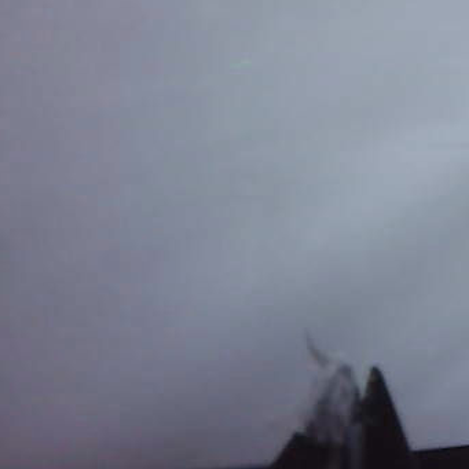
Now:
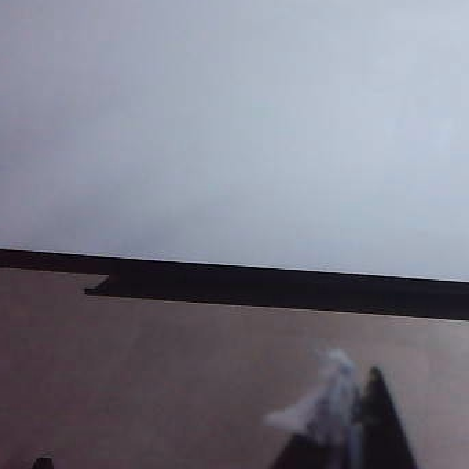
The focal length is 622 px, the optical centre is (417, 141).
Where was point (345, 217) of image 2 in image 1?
[211, 420]
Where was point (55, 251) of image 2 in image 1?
out of view
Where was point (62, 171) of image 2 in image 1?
out of view
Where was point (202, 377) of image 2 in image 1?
out of view
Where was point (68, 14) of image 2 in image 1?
out of view
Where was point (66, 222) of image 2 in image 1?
out of view
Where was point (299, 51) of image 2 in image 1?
[152, 281]
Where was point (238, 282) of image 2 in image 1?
out of view
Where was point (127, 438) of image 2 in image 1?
out of view
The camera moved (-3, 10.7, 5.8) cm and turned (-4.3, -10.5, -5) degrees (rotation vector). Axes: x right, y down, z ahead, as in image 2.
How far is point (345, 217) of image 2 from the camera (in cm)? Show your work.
Match in image 1: (211, 420)
Lens distortion: small
Corrected for the turn = (211, 420) rotated by (4.3, 10.5, 5) degrees = (316, 342)
Shift in y = 342 - 217 = 125 px
Pixels from centre = 342 - 141 = 201 px
Depth = (focal length × move down - pixels from centre × move ahead) / shift = (622 × 10.7 - 201 × 5.8) / 125 = (6655.4 - 1165.8) / 125 = 5489.6 / 125 = 43.9 cm
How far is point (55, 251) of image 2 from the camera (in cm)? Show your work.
Match in image 1: out of view, so can't triangulate
Depth ≈ 49.2 cm
